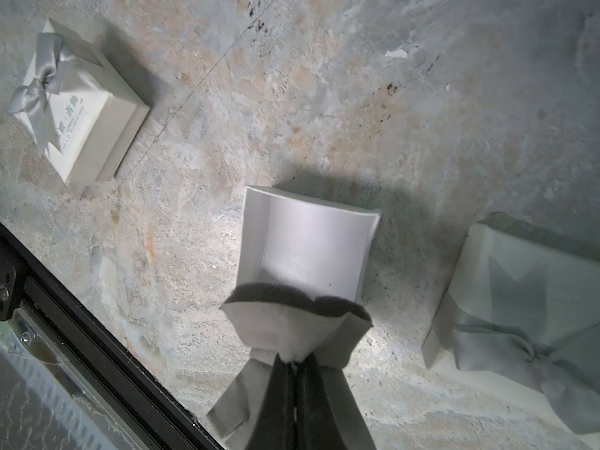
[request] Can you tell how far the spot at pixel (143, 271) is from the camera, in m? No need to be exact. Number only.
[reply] 0.21
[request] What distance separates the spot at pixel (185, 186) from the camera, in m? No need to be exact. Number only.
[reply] 0.19
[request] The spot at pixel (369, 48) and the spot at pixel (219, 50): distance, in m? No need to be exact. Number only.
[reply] 0.10
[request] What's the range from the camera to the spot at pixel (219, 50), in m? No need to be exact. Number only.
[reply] 0.17
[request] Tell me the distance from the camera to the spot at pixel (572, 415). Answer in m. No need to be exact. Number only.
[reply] 0.11
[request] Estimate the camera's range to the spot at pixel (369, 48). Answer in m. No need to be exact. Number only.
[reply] 0.14
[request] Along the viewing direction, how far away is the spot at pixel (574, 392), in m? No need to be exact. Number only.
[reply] 0.11
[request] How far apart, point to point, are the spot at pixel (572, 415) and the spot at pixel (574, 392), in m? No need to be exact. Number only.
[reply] 0.01
